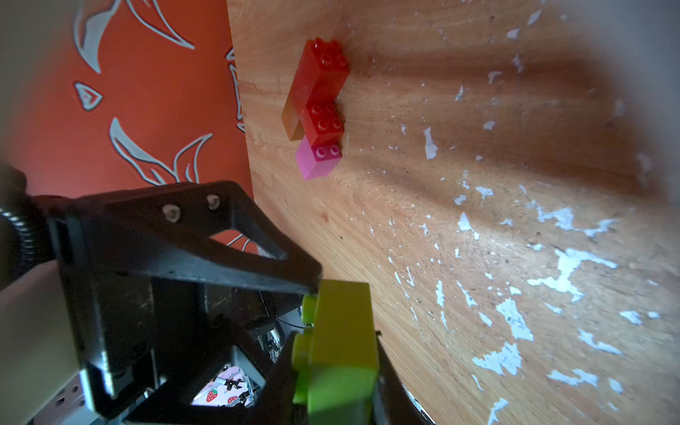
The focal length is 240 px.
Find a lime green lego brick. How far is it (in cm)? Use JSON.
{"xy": [343, 341], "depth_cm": 7.3}
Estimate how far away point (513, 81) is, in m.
0.117
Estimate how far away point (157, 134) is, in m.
0.504
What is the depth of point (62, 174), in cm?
46.1
